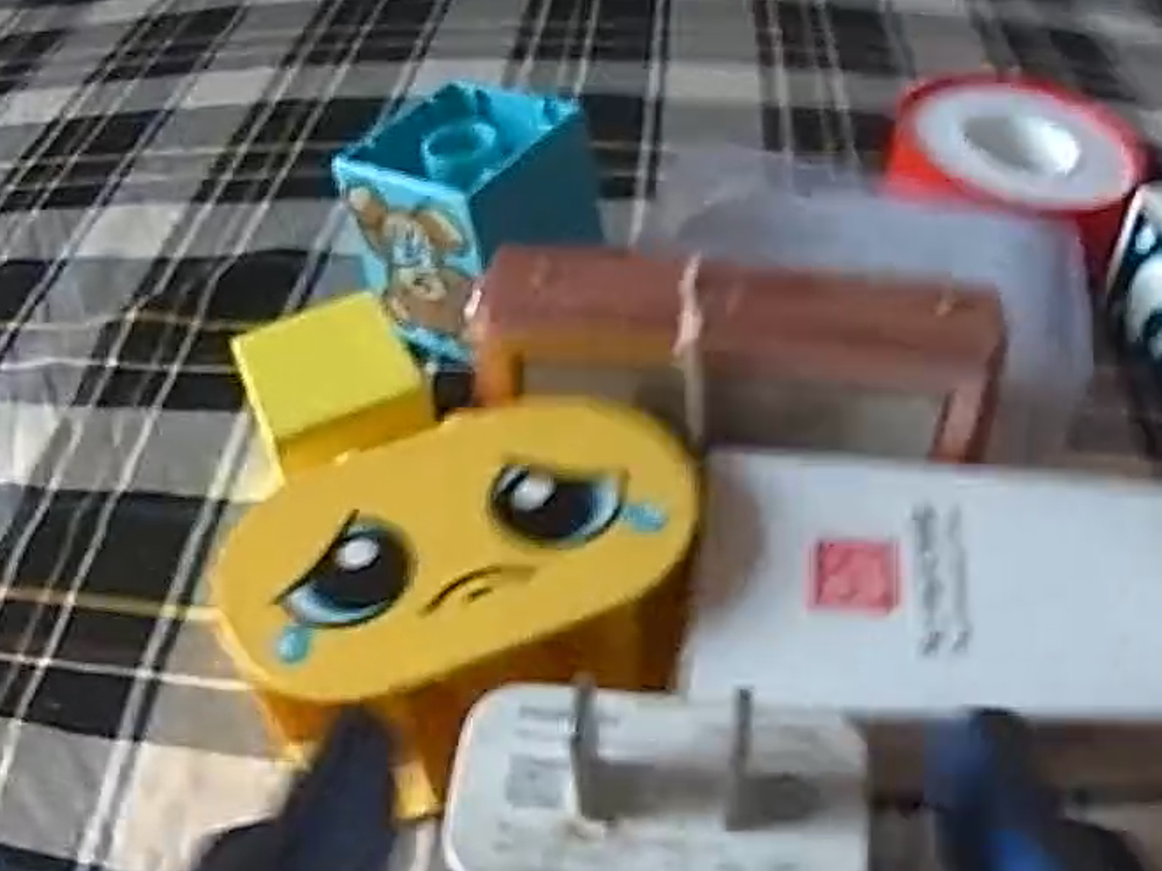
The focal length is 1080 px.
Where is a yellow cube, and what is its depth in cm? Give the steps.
Location: (330, 381)
Endpoints: (249, 411), (411, 352)
Span in the image = √((411 - 249)² + (411 - 352)²) = 172 px
Real span ≈ 2.6 cm
Distance = focal length · real span / span in the image = 1080 · 2.6 / 172 = 16.3 cm
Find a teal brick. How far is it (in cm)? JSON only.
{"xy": [471, 187], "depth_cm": 16.1}
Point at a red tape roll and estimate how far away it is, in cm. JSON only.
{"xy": [1009, 152], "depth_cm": 22.1}
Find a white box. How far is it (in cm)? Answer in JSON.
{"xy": [965, 610], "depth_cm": 13.1}
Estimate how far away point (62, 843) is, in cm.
13.1
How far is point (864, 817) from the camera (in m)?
0.093
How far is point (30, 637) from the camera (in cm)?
15.4
